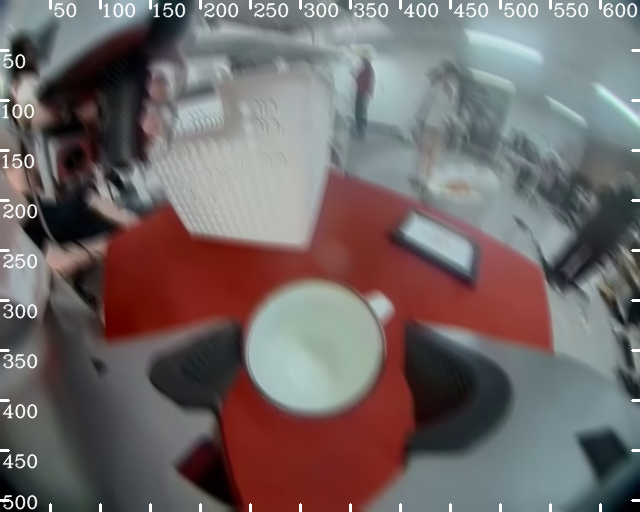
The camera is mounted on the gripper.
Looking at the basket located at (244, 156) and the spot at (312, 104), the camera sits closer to the spot at (312, 104).
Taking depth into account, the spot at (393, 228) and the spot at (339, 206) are 12.1 centimeters apart.
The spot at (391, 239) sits 29.1 centimeters from the camera.
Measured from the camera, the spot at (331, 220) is 32.4 centimeters away.
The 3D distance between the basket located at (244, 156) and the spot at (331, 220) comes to 19.9 centimeters.
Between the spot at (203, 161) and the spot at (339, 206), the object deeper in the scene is the spot at (339, 206).
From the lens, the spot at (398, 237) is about 27.4 centimeters away.
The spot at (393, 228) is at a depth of 31.2 centimeters.
